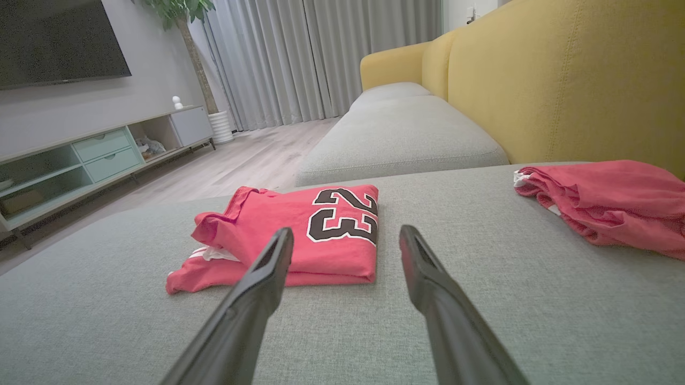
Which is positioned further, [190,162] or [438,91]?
[190,162]

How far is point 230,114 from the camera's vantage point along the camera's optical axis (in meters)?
3.910

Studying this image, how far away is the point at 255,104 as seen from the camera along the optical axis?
3.788 metres

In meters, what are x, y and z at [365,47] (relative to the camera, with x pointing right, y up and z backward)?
(0.284, 2.066, -3.243)

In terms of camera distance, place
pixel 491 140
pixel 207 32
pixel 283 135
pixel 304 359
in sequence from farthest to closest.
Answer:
pixel 207 32 > pixel 283 135 > pixel 491 140 > pixel 304 359

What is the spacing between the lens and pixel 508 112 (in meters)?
0.656

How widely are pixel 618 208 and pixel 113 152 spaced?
2580 millimetres

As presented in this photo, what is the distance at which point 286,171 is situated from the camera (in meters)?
1.835

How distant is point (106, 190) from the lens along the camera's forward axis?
87.48 inches

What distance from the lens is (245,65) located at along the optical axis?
11.698 feet

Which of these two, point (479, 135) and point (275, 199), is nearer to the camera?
point (275, 199)

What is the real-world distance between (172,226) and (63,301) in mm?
157

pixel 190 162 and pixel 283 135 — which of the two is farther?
pixel 283 135

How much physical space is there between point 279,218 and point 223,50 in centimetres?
421.1

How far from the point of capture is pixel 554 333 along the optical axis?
173mm

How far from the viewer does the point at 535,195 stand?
12.44 inches

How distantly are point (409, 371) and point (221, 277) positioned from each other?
0.192 metres

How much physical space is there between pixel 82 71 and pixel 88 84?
0.125m

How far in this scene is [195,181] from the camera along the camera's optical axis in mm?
2005

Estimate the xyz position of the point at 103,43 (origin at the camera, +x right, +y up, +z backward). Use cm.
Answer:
(-199.0, 142.2, -208.0)

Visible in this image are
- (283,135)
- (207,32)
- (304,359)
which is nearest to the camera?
(304,359)

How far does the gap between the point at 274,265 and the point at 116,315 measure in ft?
0.913

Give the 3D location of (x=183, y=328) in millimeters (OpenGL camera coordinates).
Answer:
(-140, -101, -228)
